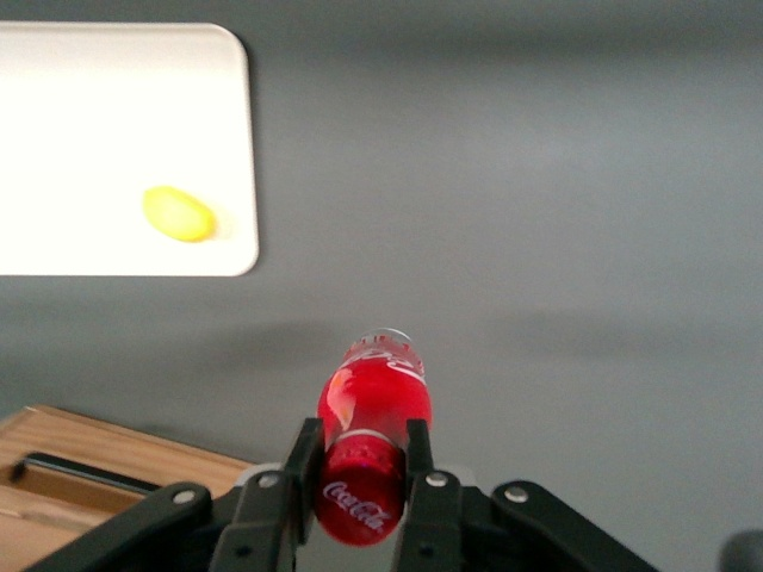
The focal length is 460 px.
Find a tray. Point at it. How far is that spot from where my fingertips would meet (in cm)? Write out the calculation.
Where the fingertips would meet: pixel (358, 444), depth ≈ 15.5 cm
Tray: pixel (72, 107), depth ≈ 48.8 cm
Forward = object depth - fingertip depth = 48.8 - 15.5 = 33.3 cm
Right of the fingertips ≈ -32.8 cm
Down from the fingertips ≈ -24.6 cm
Distance = √(forward² + right² + down²) = √(33.3² + (-32.8)² + (-24.6)²) = 52.8 cm
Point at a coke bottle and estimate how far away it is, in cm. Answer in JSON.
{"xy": [371, 445], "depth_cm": 13.0}
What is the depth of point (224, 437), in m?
0.582
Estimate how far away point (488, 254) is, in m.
0.533
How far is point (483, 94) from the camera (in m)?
0.493
